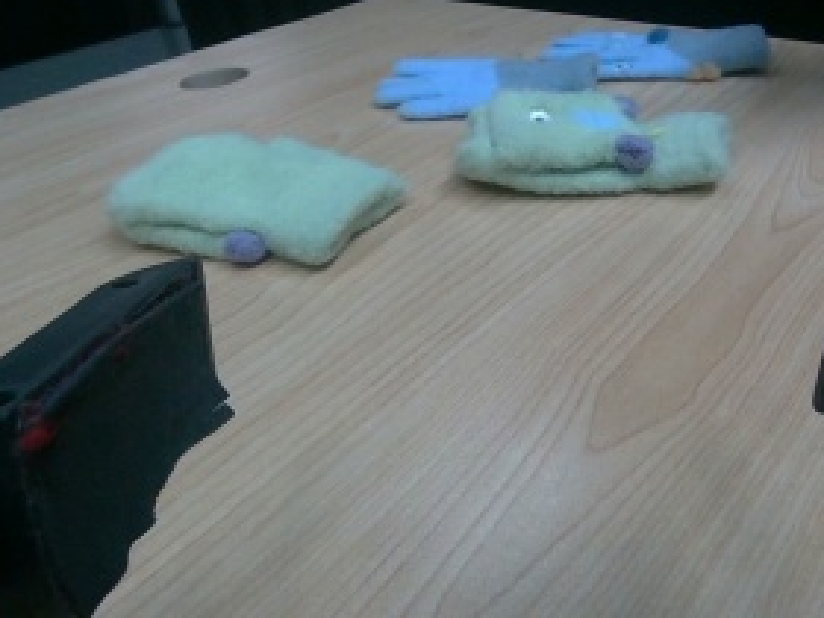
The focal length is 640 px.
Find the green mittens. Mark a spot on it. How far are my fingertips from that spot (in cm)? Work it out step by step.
Where the fingertips would meet: pixel (510, 307), depth ≈ 11.4 cm
Green mittens: pixel (260, 195), depth ≈ 25.8 cm
Ahead = object depth - fingertip depth = 25.8 - 11.4 = 14.4 cm
Right of the fingertips ≈ -8.9 cm
Down from the fingertips ≈ -3.6 cm
Straight-line distance = √(ahead² + right² + down²) = √(14.4² + (-8.9)² + (-3.6)²) = 17.3 cm
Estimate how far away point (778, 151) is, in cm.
29.2
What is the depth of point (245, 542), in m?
0.148
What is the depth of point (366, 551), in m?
0.144
